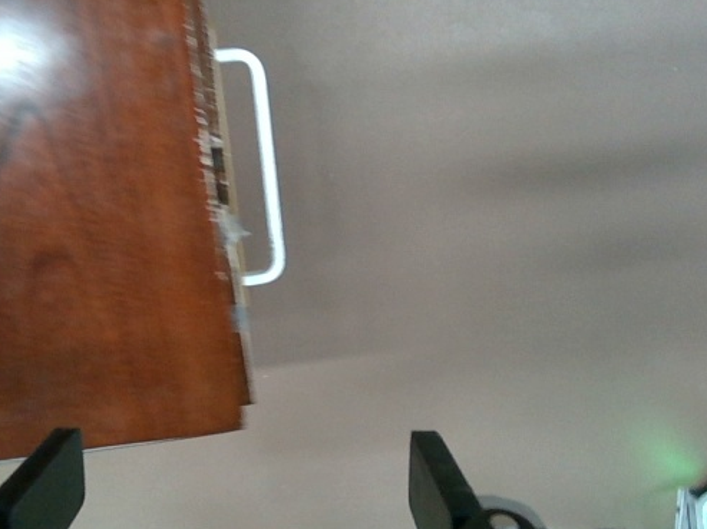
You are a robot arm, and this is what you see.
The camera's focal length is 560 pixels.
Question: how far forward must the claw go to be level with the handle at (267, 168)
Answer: 399 mm

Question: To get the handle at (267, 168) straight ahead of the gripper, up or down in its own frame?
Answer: up

